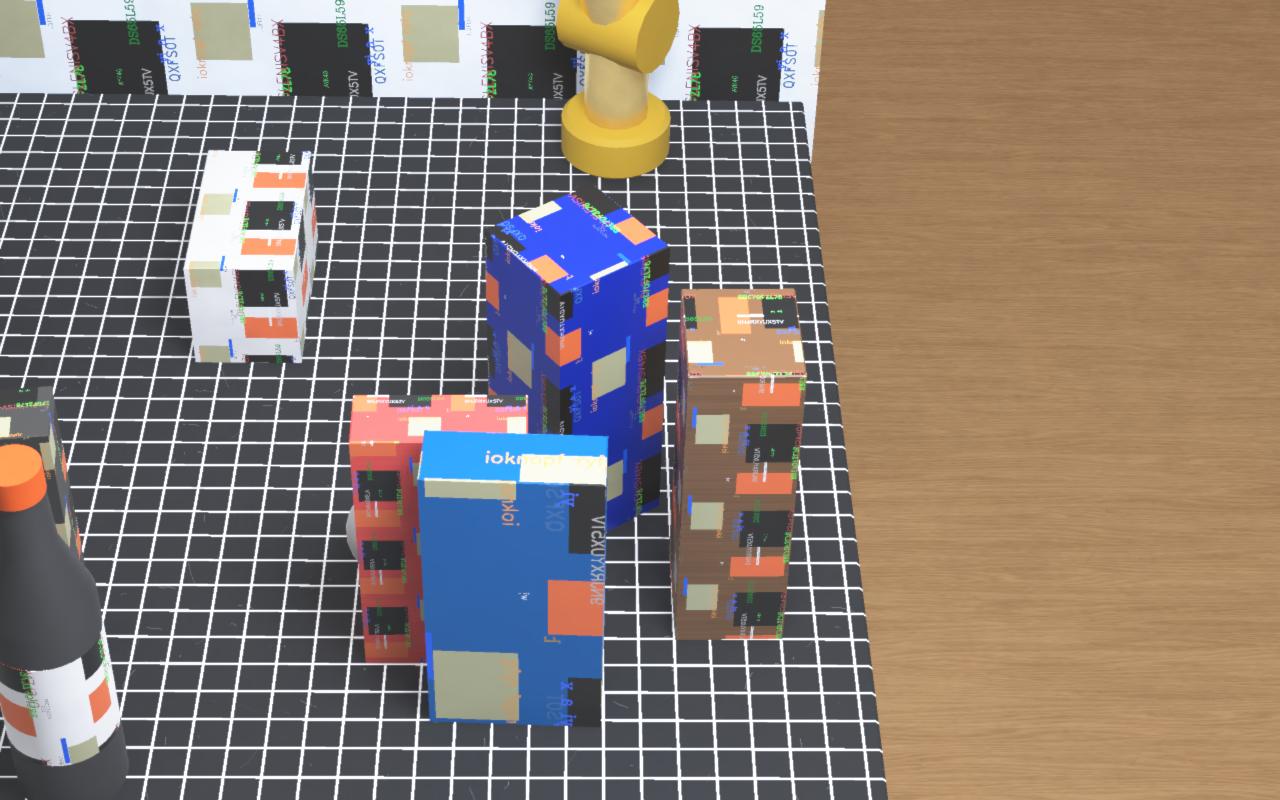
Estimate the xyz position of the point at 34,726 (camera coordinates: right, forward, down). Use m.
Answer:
(-0.317, 1.233, 0.171)

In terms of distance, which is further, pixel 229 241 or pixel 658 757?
pixel 229 241

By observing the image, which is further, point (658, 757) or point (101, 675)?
point (658, 757)

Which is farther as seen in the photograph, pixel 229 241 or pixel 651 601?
pixel 229 241

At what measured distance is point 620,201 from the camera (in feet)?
5.608

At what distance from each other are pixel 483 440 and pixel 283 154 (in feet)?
1.469

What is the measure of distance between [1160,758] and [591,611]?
4.644 ft

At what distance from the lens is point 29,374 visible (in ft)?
5.088

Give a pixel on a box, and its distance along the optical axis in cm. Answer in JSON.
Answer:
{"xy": [584, 333], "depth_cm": 133.2}

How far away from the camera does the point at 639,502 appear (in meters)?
1.457

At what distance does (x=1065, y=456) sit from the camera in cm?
288.8

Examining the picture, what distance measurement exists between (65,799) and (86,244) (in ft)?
1.670

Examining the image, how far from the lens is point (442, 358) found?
1573 mm

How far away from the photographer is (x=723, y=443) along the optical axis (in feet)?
4.210

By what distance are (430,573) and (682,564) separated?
0.533 feet

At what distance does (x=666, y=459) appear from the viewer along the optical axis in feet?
4.935

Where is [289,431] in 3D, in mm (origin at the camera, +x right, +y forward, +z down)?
(-225, 1515, 20)

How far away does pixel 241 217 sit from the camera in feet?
5.090
